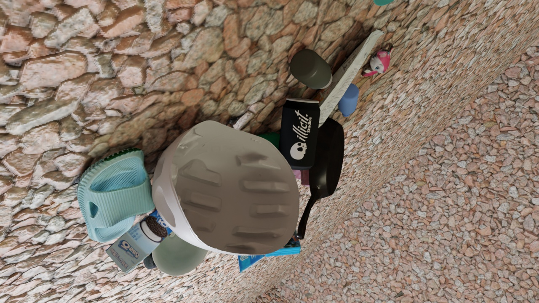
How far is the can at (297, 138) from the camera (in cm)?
82.7
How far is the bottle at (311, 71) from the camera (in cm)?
74.5
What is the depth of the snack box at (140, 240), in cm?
74.4
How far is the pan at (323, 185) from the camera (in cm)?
102.1
